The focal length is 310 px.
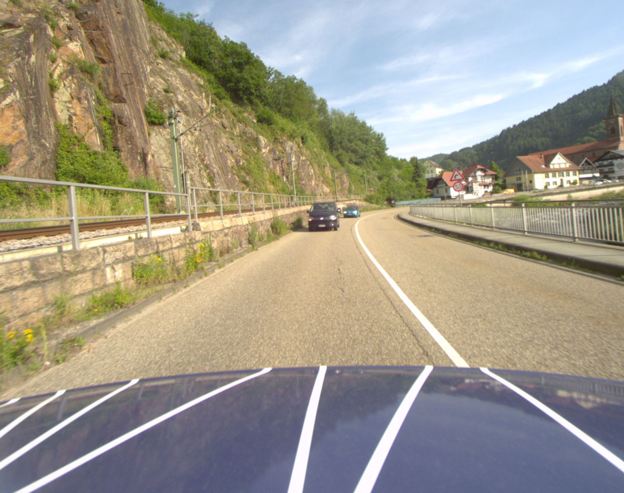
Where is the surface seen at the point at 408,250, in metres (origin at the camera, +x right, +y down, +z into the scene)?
(3.24, 0.10, 10.42)

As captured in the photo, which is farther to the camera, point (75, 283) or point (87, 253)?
point (87, 253)

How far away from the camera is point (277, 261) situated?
10049mm

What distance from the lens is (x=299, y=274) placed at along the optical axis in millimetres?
8193

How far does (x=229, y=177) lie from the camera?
1348 inches

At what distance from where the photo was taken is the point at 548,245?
856cm

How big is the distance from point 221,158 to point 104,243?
2877cm

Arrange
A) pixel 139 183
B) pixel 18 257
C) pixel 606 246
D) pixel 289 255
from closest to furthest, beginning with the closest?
pixel 18 257, pixel 606 246, pixel 289 255, pixel 139 183

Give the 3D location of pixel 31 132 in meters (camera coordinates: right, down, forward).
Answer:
(-13.24, -5.39, 14.81)

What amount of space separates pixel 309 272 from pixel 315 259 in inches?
79.2

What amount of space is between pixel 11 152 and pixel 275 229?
11.9 metres

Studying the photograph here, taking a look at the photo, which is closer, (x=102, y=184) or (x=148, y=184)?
(x=102, y=184)

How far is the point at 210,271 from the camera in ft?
27.7

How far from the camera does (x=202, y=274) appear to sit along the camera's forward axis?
788 cm

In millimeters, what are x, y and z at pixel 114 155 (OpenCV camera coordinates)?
(-12554, -5839, 19940)

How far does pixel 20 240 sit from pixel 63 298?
4.43 m

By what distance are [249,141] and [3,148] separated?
3439cm

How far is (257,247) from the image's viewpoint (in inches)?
480

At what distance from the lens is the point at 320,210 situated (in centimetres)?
2180

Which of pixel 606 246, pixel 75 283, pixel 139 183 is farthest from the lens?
pixel 139 183

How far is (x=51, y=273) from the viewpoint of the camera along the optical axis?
4.39m

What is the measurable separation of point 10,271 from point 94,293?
1.05 metres
